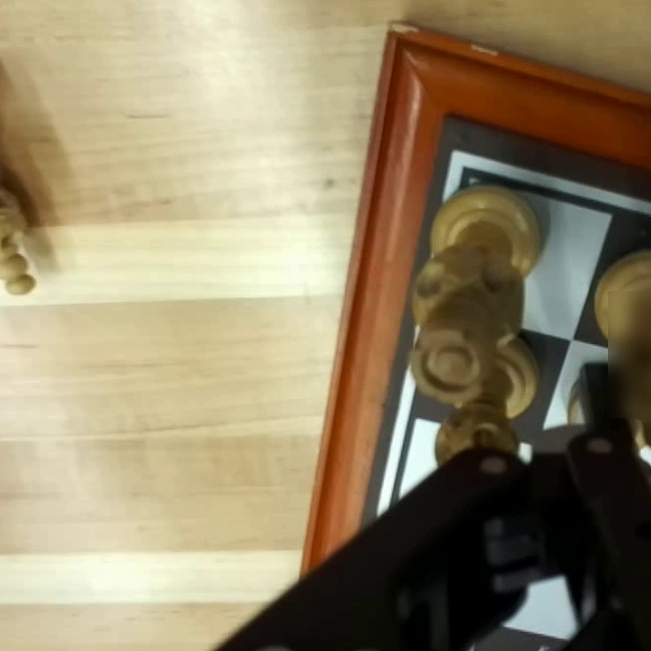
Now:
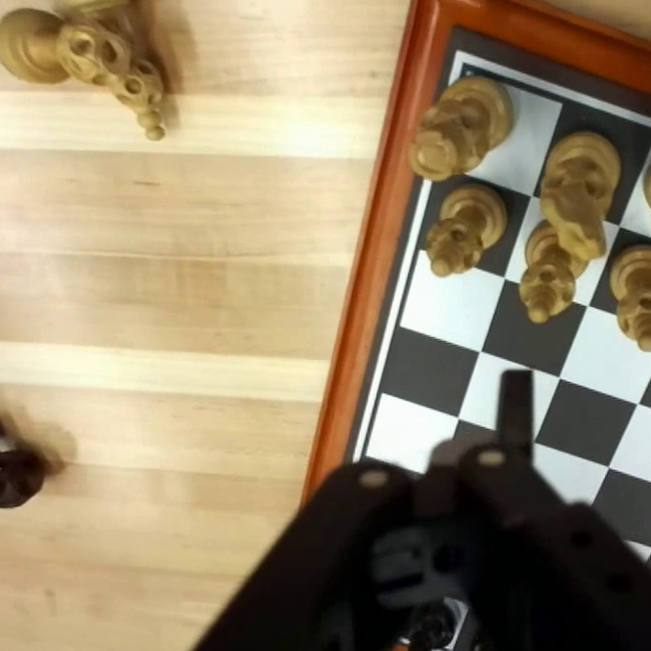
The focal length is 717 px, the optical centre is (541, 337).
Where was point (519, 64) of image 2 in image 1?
[545, 163]
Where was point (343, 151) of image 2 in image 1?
[296, 286]
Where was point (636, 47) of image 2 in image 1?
out of view
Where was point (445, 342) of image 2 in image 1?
hidden
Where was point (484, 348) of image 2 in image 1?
hidden
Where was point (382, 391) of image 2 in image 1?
hidden
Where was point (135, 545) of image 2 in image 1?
out of view
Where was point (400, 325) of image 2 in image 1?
hidden
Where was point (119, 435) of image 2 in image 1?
out of view
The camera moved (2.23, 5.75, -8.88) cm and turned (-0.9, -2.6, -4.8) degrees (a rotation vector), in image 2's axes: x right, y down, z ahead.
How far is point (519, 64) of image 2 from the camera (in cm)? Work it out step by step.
Same point in image 1: (545, 163)
Lens distortion: small
Corrected for the turn = (545, 163) rotated by (0.9, 2.6, 4.8) degrees = (593, 153)
Shift in y = 153 - 64 = 89 px
Pixels from centre = 153 - 337 = -184 px
Depth = (focal length × move down - pixels from centre × move ahead) / shift = (717 × 5.75 - (-184) × (-8.88)) / 89 = (4122.75 - 1633.92) / 89 = 2488.83 / 89 = 28.0 cm
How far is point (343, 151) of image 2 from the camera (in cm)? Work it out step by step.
Same point in image 1: (296, 286)
Lens distortion: small
Corrected for the turn = (296, 286) rotated by (0.9, 2.6, 4.8) degrees = (337, 257)
Shift in y = 257 - 151 = 106 px
Pixels from centre = 257 - 337 = -80 px
Depth = (focal length × move down - pixels from centre × move ahead) / shift = (717 × 5.75 - (-80) × (-8.88)) / 106 = (4122.75 - 710.4) / 106 = 3412.35 / 106 = 32.2 cm
